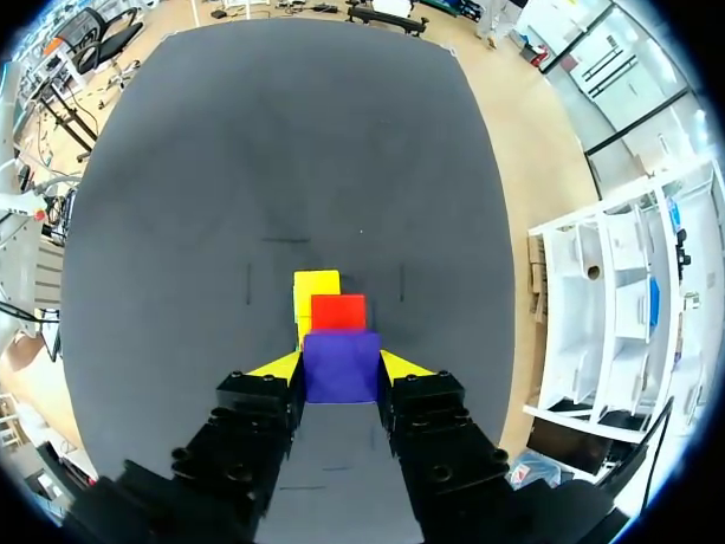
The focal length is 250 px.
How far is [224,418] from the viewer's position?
6.2 centimetres

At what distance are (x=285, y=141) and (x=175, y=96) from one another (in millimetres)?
227

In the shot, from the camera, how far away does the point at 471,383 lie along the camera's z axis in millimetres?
277

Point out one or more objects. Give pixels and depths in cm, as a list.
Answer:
- yellow cube [316, 287]: 16.4 cm
- purple cube [340, 358]: 10.5 cm
- red cube [338, 311]: 13.3 cm

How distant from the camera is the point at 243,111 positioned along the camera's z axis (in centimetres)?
25.4

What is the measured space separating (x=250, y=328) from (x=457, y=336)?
9.16 inches

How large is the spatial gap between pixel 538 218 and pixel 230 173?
1.72 m

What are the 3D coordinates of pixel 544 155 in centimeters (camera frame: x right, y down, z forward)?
(150.5, -92.8, 147.2)

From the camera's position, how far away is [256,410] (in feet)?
0.23

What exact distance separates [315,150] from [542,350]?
5.348ft

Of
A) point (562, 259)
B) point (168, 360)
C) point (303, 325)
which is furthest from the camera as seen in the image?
point (562, 259)

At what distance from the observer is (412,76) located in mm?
324

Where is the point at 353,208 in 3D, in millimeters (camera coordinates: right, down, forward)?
(-10, -70, 270)

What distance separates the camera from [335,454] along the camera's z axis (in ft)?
0.75

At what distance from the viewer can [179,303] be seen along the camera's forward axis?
0.695 feet

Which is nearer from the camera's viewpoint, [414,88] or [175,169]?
[175,169]

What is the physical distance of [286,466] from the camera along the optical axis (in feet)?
0.70

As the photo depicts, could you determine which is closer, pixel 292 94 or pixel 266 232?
pixel 266 232
